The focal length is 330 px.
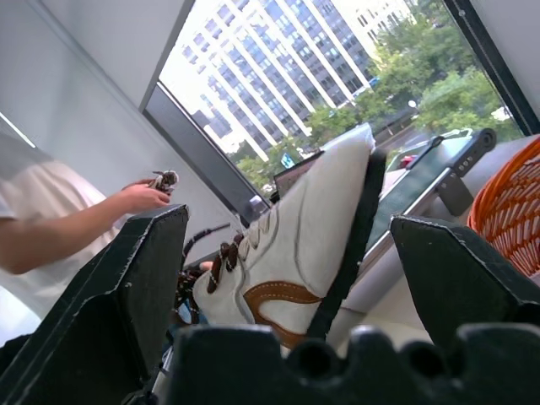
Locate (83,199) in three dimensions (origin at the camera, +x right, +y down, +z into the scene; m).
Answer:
(-0.538, -0.011, 0.969)

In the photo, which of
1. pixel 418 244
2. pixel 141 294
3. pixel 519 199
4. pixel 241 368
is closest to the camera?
pixel 241 368

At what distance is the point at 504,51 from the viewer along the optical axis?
0.875 metres

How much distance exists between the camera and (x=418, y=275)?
0.089 metres

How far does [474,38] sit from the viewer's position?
874 mm

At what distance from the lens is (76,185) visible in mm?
981

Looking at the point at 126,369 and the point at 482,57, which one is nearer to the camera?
the point at 126,369

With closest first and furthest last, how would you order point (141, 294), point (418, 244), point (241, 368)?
point (241, 368) → point (141, 294) → point (418, 244)

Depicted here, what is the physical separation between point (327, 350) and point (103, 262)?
45mm

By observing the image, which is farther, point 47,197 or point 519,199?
point 47,197

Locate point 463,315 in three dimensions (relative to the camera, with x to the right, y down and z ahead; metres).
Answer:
(0.042, 0.024, 0.071)

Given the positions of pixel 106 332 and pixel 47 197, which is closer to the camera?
pixel 106 332

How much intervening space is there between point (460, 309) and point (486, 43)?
1065mm

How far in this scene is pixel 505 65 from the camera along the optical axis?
2.935 feet

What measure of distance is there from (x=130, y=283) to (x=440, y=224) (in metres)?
0.071

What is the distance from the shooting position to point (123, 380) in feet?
0.215

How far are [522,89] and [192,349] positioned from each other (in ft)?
3.861

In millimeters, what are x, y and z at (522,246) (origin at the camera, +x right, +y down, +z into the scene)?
(271, 46, 350)

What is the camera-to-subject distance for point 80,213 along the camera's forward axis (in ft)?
2.758

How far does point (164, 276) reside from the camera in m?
0.080

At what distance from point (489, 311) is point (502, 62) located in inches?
43.03

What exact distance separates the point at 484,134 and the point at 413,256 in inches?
22.83

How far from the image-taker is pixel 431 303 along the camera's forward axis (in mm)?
83
